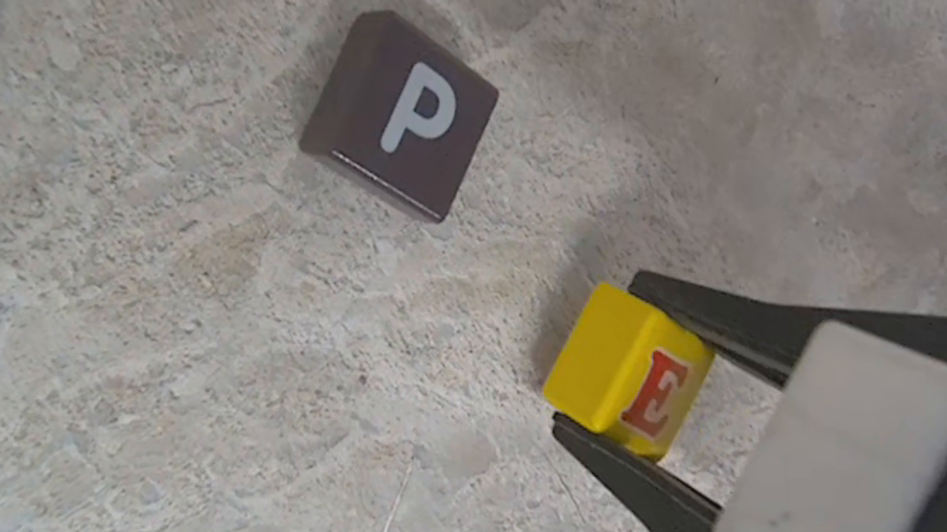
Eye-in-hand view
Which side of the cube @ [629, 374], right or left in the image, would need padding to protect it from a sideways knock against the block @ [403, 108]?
Left.
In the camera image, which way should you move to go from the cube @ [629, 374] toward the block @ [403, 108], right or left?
Left.
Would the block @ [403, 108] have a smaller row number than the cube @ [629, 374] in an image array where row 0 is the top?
Yes.
